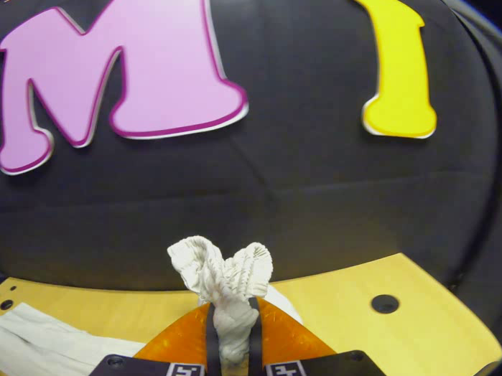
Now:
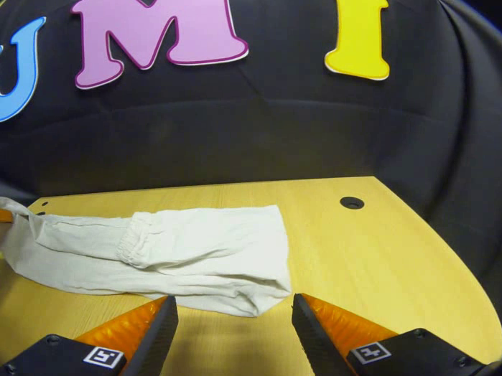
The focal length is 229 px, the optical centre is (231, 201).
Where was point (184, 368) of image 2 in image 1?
out of view
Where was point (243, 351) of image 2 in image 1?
out of view
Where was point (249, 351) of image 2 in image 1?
out of view
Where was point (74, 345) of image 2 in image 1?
on the gripper
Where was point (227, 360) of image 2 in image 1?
out of view
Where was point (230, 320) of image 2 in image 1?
out of view
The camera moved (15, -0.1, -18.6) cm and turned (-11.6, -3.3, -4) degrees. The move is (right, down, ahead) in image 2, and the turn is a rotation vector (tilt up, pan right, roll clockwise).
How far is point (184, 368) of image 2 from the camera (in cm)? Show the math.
In image 1: out of view, so can't triangulate
Depth ≈ 18.4 cm
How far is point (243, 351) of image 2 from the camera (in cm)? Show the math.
In image 1: out of view, so can't triangulate
Depth ≈ 20.4 cm
